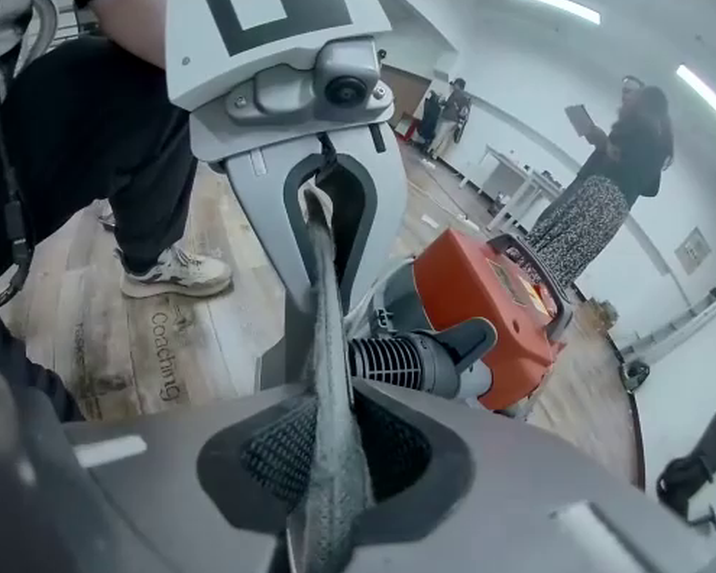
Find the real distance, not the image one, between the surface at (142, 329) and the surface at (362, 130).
Approximately 58.2 cm.

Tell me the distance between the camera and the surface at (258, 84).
Approximately 7.1 cm.

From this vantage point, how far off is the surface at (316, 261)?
Approximately 12.9 cm.

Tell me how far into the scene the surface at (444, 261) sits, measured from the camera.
Approximately 24.4 cm.

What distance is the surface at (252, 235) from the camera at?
Approximately 68.0 cm.

